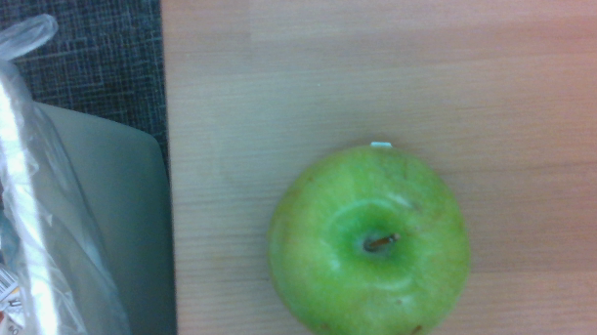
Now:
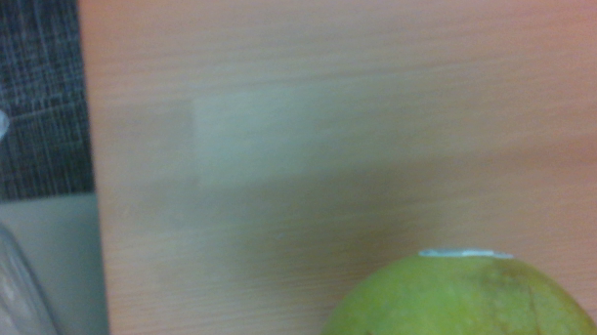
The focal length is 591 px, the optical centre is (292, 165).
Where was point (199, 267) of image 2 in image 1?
[248, 106]
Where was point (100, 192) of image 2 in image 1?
[166, 38]
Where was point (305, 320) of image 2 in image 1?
hidden
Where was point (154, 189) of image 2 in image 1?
[215, 38]
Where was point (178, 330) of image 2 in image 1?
[227, 159]
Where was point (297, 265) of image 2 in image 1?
[330, 109]
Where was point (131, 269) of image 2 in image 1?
[191, 105]
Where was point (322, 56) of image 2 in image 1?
out of view
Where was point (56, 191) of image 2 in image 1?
hidden
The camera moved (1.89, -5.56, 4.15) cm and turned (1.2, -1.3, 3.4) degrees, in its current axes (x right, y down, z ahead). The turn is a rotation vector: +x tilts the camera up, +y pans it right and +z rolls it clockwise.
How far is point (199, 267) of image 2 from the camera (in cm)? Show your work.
Same point in image 1: (248, 106)
Lens distortion: small
With the camera's turn undone = (248, 106) rotated by (-1.2, 1.3, -3.4) degrees = (258, 121)
Parallax in y = 121 - 267 = -146 px
Pixels from centre = 121 - 165 = -44 px
Depth = (focal length * move down - pixels from centre * move ahead) / parallax = (591 * (-5.56) - (-44) * 4.15) / (-146) = (-3285.96 - (-182.6)) / (-146) = -3103.36 / (-146) = 21.3 cm
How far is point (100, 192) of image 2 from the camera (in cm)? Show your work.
Same point in image 1: (166, 38)
Lens distortion: small
With the camera's turn undone = (166, 38) rotated by (-1.2, 1.3, -3.4) degrees = (174, 59)
Parallax in y = 59 - 192 = -133 px
Pixels from centre = 59 - 165 = -106 px
Depth = (focal length * move down - pixels from centre * move ahead) / parallax = (591 * (-5.56) - (-106) * 4.15) / (-133) = (-3285.96 - (-439.9)) / (-133) = -2846.06 / (-133) = 21.4 cm
